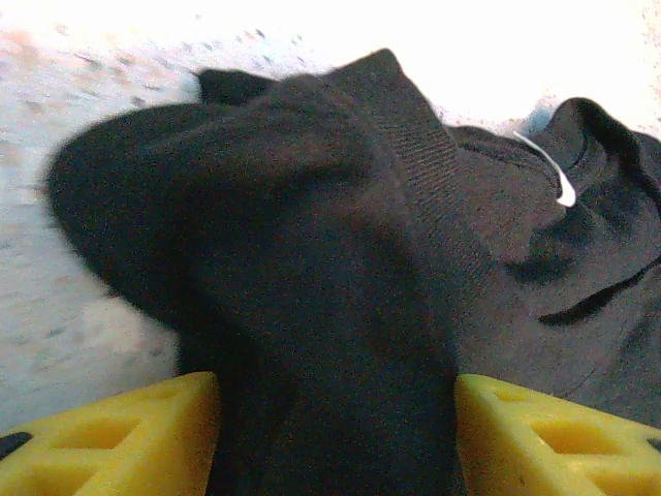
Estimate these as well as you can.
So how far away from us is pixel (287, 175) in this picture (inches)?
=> 3.2 inches
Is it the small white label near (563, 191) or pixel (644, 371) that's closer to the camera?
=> the small white label near (563, 191)
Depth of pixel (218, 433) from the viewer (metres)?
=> 0.094 metres
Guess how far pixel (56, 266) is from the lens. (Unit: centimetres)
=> 8.5 centimetres
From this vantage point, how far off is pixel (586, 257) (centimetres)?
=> 14.6 centimetres
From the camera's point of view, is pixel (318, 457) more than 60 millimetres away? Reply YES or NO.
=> YES
